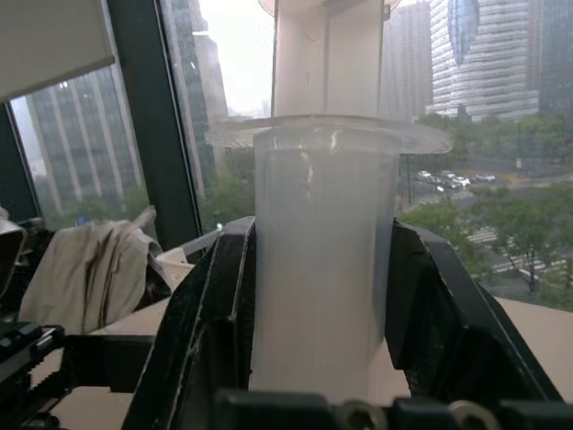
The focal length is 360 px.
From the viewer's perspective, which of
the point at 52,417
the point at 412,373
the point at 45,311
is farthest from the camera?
the point at 45,311

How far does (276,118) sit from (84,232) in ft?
2.948

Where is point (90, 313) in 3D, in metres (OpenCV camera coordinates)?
(-0.445, 0.225, 0.808)

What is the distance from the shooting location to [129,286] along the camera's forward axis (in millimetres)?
845

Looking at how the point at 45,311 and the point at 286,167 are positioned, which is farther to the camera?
the point at 45,311

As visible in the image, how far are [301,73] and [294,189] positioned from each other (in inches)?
1.14

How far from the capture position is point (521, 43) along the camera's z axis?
0.682 m

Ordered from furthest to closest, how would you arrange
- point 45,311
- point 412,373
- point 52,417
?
point 45,311
point 52,417
point 412,373

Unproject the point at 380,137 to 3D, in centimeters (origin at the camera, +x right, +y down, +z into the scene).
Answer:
(2.1, -1.7, 7.9)

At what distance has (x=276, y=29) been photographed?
0.089m

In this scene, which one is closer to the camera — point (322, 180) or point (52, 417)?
point (322, 180)

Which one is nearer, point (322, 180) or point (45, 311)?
point (322, 180)

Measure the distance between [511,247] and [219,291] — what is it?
34.95 inches

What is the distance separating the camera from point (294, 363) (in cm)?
8.7

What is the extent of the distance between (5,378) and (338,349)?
0.147 meters

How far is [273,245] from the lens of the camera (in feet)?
0.272

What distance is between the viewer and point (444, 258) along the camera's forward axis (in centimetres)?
7.3

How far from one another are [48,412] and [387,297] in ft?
0.558

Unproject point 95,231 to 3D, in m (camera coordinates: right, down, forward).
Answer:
(-0.450, 0.038, 0.841)

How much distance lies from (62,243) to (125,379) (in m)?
0.813

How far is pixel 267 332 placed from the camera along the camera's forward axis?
0.086 metres

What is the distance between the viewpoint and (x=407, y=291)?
75 mm

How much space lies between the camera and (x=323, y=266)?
78mm
